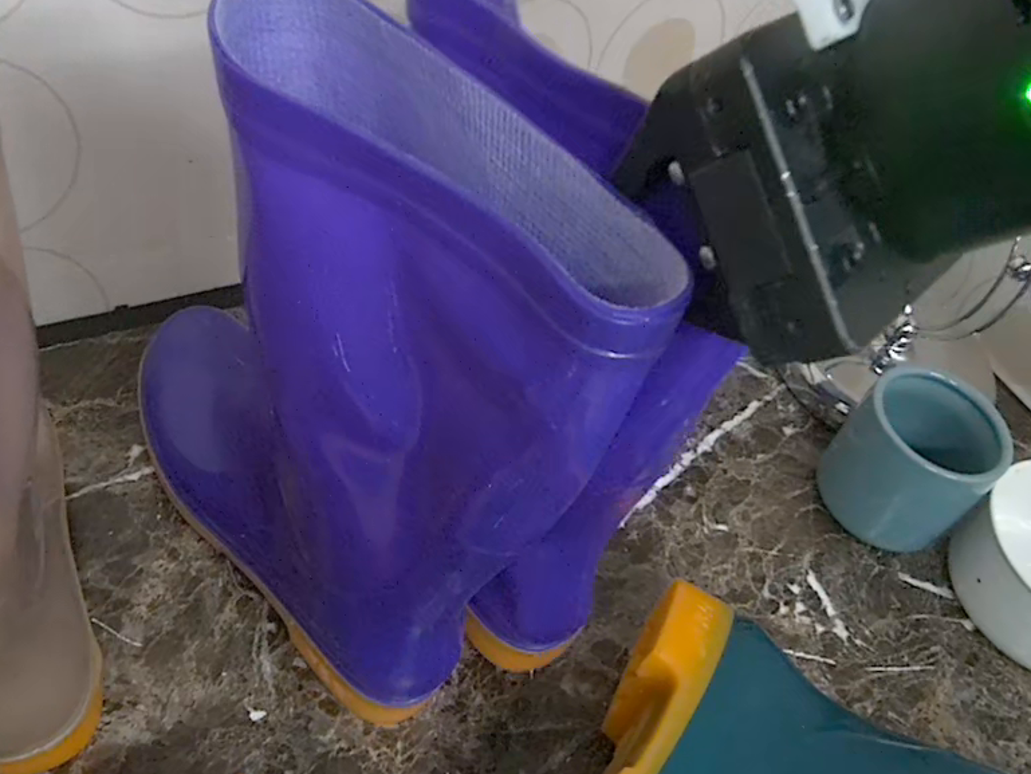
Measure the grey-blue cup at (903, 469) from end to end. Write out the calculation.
Actual size ≈ 10.0 cm
Edge pixels: (852, 533), (969, 389)
Apparent size = sqrt((969 - 852)^2 + (533 - 389)^2) = 186 px
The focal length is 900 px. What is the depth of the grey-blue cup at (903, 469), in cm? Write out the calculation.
Depth = focal length * actual size / apparent size = 900 * 10.0 / 186 = 48.4 cm
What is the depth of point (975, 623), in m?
0.50
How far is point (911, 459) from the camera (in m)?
0.47
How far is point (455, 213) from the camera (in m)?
0.22
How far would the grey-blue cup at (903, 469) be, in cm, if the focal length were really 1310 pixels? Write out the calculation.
Depth = focal length * actual size / apparent size = 1310 * 10.0 / 186 = 70.4 cm
